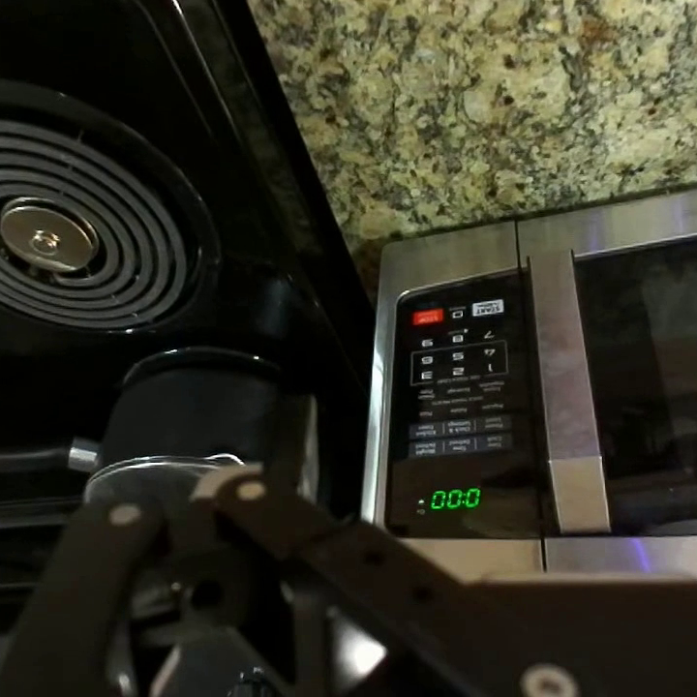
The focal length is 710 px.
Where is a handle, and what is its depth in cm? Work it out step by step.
Position in the image: (570, 378)
Endpoints: (541, 397), (592, 390)
Span in pixels = √((592 − 541)² + (397 − 390)²) = 51 px
Real span ≈ 2.8 cm
Depth = focal length × real span / span in pixels = 710 × 2.8 / 51 = 39.0 cm
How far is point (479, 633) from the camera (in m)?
0.075
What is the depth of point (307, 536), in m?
0.098
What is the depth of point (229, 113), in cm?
41.4
